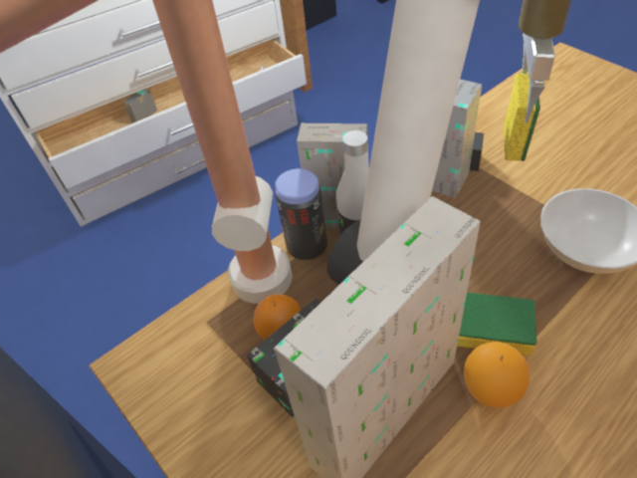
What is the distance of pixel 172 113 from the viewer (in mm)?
1579

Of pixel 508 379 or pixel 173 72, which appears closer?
pixel 508 379

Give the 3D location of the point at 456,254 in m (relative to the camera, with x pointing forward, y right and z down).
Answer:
(0.498, 0.128, 0.014)

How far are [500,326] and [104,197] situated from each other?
4.716 ft

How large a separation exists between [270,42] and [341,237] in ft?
4.42

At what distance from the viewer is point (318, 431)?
1.663ft

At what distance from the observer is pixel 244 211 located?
2.229 ft

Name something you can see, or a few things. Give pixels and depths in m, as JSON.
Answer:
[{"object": "sponge", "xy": [499, 322], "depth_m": 0.709}, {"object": "box", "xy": [379, 342], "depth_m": 0.453}, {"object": "jar", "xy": [302, 213], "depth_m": 0.767}]

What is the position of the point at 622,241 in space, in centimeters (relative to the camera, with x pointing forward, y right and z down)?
(80.0, 46.3, 0.4)

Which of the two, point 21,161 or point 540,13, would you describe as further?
point 21,161

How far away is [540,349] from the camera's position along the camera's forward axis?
2.339ft

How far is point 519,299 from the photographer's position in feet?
2.39

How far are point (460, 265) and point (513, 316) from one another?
0.776 ft

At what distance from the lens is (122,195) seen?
181.9cm

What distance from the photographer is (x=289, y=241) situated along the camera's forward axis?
2.706 ft

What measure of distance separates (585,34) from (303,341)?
2444mm

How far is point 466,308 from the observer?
2.389 ft
